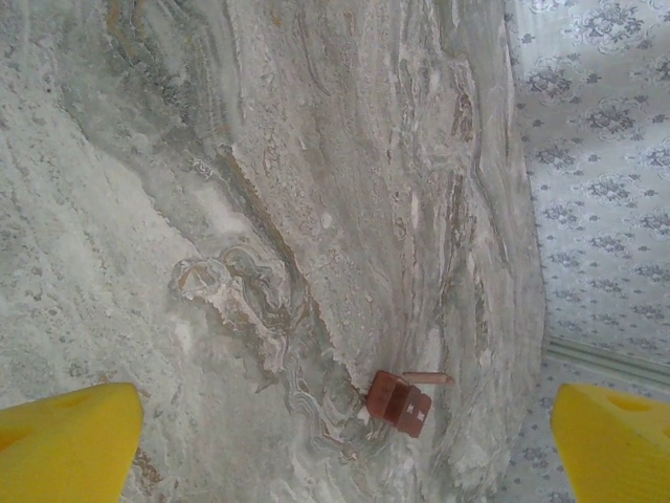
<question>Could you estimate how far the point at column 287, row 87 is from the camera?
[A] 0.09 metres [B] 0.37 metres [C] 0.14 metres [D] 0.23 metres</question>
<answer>D</answer>
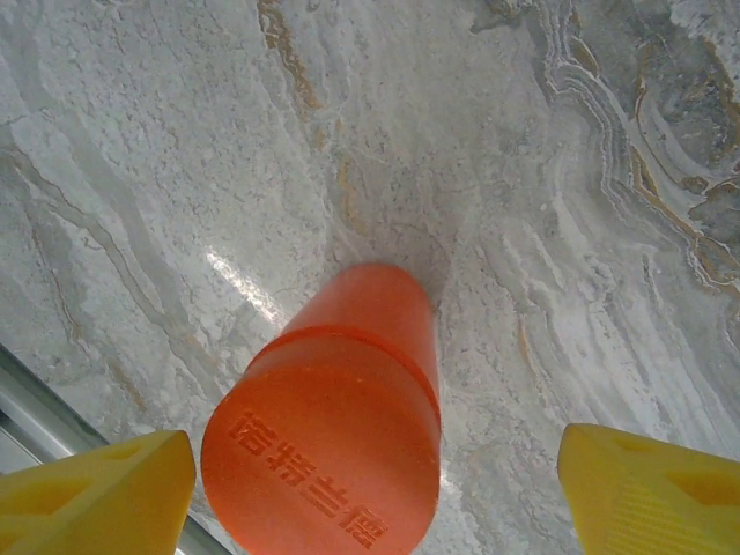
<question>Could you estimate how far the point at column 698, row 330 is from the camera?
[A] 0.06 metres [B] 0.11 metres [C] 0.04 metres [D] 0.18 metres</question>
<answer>D</answer>
